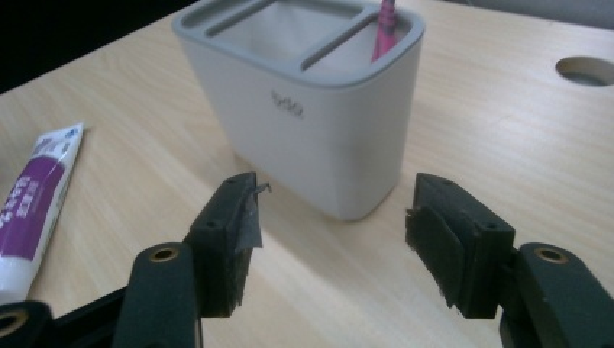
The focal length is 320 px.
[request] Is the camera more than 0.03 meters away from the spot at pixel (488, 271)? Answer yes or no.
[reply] Yes.
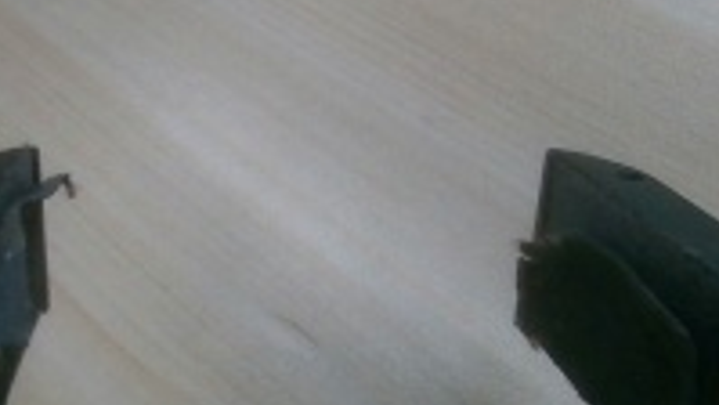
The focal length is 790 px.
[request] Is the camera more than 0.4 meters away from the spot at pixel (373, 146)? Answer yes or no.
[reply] No.
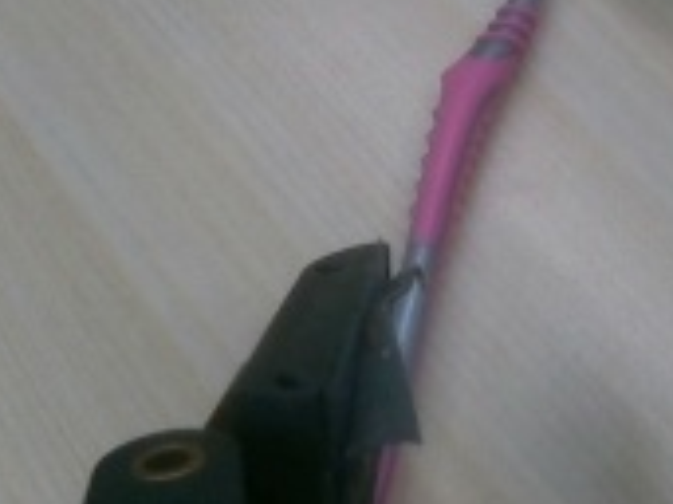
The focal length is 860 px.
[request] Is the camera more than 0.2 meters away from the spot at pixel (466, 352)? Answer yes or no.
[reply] No.
